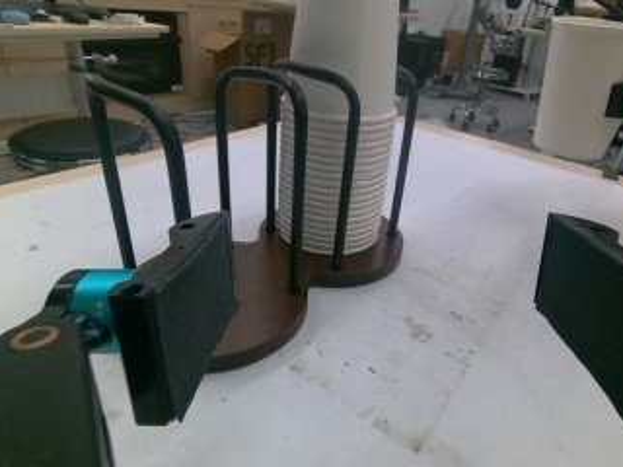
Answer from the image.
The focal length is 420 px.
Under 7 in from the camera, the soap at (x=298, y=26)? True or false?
The camera can't see the soap from here.
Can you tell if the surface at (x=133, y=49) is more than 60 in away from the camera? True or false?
true
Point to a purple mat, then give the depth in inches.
I don't see a purple mat.
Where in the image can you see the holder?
(x=257, y=292)
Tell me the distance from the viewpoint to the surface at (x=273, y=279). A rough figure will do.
The distance from the camera to the surface at (x=273, y=279) is 10 in.
